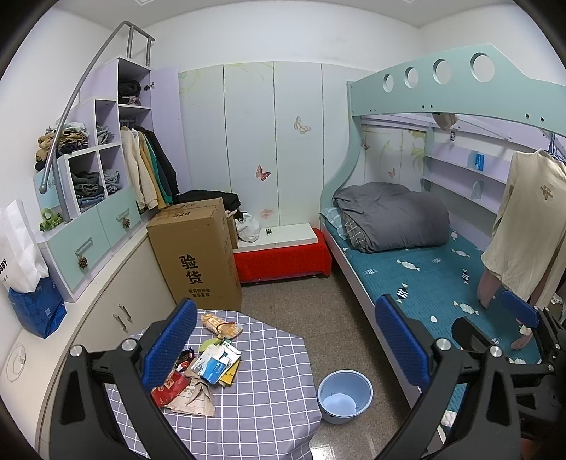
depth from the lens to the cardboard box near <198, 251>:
120.7 cm
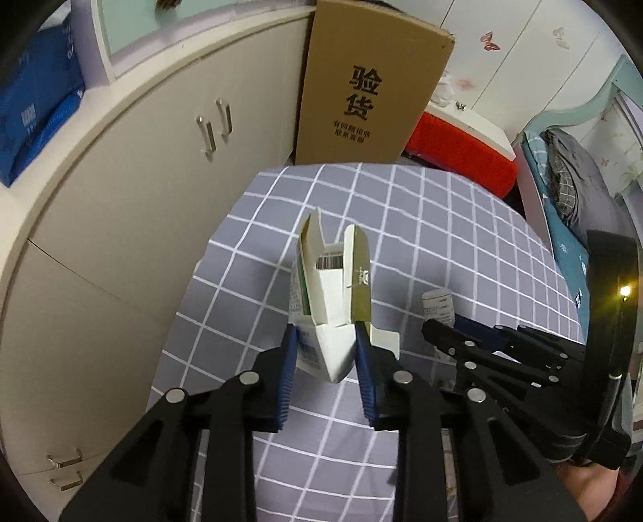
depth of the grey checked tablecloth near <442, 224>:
24.5 cm
